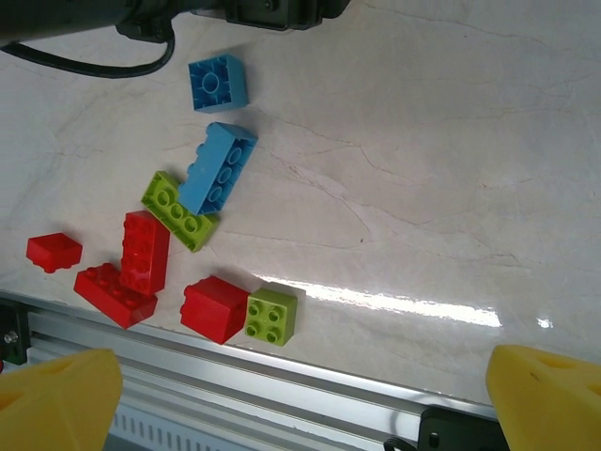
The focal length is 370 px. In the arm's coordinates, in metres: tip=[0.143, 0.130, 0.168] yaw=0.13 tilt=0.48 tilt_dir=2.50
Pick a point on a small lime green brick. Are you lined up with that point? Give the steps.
Small lime green brick: at (269, 309)
Going straight down, the gripper lands at: (386, 249)
Error right in the picture ≈ -0.076 m
Error up in the picture ≈ -0.043 m
Picture right, in the arm's axes = (cos(yaw), sin(yaw)) = (cos(0.13), sin(0.13)) = (0.992, 0.130)
Picture up, in the arm's axes = (-sin(yaw), cos(yaw)) = (-0.130, 0.992)
Move = error right × picture right + error up × picture up = -0.076 × (0.992, 0.130) + (-0.043) × (-0.130, 0.992) = (-0.070, -0.053) m
Target = tip + move = (0.143, 0.130) + (-0.070, -0.053) = (0.073, 0.077) m
Length of the move = √((-0.070)² + (-0.053)²) = 0.088 m
Lined up (within 0.02 m)? 0.088 ≥ 0.02, so no
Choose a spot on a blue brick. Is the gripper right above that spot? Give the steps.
Blue brick: at (223, 154)
Going straight down, the gripper lands at: (386, 249)
Error right in the picture ≈ -0.102 m
Error up in the picture ≈ 0.063 m
Picture right, in the arm's axes = (cos(yaw), sin(yaw)) = (cos(0.13), sin(0.13)) = (0.992, 0.130)
Picture up, in the arm's axes = (-sin(yaw), cos(yaw)) = (-0.130, 0.992)
Move = error right × picture right + error up × picture up = -0.102 × (0.992, 0.130) + 0.063 × (-0.130, 0.992) = (-0.109, 0.049) m
Target = tip + move = (0.143, 0.130) + (-0.109, 0.049) = (0.034, 0.179) m
Length of the move = √((-0.109)² + 0.049²) = 0.120 m
Lined up (within 0.02 m)? 0.120 ≥ 0.02, so no
